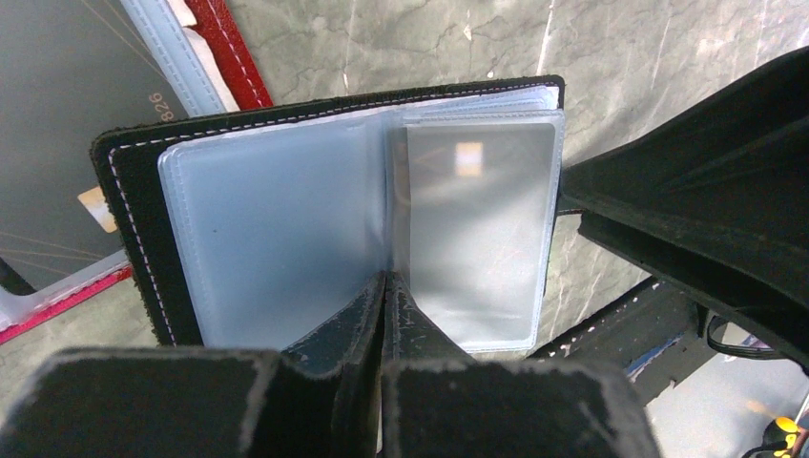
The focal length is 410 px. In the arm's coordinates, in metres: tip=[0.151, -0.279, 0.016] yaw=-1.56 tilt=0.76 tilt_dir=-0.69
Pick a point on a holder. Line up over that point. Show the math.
Holder: at (124, 219)
Going straight down, the gripper lands at: (386, 279)
Error right in the image ~ -0.074 m
Error up in the image ~ 0.037 m
Image right, in the arm's axes = (cos(yaw), sin(yaw)) = (cos(-1.56), sin(-1.56)) = (0.011, -1.000)
Image up, in the arm's axes = (-sin(yaw), cos(yaw)) = (1.000, 0.011)
Move = error right * image right + error up * image up = -0.074 * (0.011, -1.000) + 0.037 * (1.000, 0.011) = (0.036, 0.074) m
Goal = tip + move = (0.151, -0.279) + (0.036, 0.074) = (0.187, -0.205) m
Length of the move = sqrt(0.036**2 + 0.074**2) = 0.082 m
Lined up already (within 0.02 m)? 0.082 >= 0.02, so no
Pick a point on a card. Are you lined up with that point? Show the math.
Card: at (478, 230)
Going straight down, the gripper lands at: (386, 279)
Error right in the image ~ 0.027 m
Error up in the image ~ 0.019 m
Image right, in the arm's axes = (cos(yaw), sin(yaw)) = (cos(-1.56), sin(-1.56)) = (0.011, -1.000)
Image up, in the arm's axes = (-sin(yaw), cos(yaw)) = (1.000, 0.011)
Move = error right * image right + error up * image up = 0.027 * (0.011, -1.000) + 0.019 * (1.000, 0.011) = (0.019, -0.027) m
Goal = tip + move = (0.151, -0.279) + (0.019, -0.027) = (0.170, -0.306) m
Length of the move = sqrt(0.019**2 + (-0.027)**2) = 0.033 m
Lined up (within 0.02 m)? 0.033 >= 0.02, so no
